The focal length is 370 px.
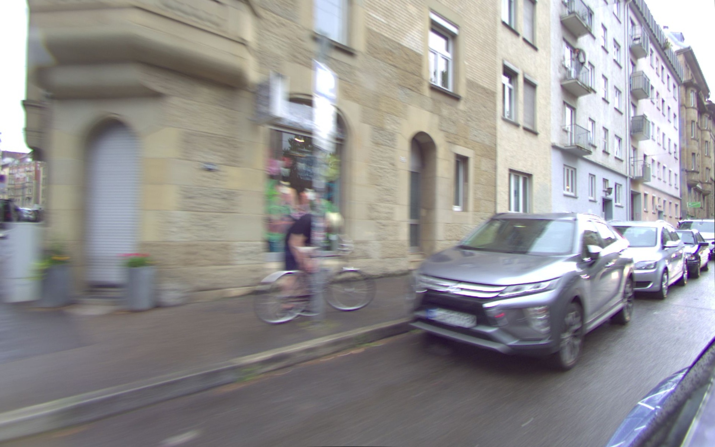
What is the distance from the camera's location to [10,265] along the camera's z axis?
220 inches

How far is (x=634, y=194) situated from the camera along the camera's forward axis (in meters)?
25.5

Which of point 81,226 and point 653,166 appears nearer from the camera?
point 81,226

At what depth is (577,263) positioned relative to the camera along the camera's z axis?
4.03m

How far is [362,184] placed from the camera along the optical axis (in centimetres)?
823

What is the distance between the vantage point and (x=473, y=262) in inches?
160

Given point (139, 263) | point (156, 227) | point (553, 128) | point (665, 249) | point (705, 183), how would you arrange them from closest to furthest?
point (139, 263)
point (156, 227)
point (665, 249)
point (553, 128)
point (705, 183)

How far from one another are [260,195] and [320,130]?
2.39 metres

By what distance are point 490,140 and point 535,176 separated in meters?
3.50

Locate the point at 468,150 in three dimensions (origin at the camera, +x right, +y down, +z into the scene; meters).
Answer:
(3.45, -1.97, 11.02)

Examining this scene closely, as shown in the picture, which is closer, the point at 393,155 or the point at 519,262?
the point at 519,262

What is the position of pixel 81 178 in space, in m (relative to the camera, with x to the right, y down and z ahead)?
(-4.30, -0.62, 5.87)

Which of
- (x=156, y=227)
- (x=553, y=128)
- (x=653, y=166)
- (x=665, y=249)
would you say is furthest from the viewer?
(x=653, y=166)

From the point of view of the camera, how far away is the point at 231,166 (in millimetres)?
6275

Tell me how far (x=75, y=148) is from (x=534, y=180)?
45.8 ft

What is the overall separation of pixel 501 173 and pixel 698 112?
4184 centimetres

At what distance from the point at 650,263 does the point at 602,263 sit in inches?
165

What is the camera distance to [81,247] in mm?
5874

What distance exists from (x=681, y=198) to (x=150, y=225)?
145 feet

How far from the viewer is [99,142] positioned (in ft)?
19.7

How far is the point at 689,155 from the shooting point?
3791cm

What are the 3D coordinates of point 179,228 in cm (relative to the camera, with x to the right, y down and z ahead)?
(-268, 14, 572)
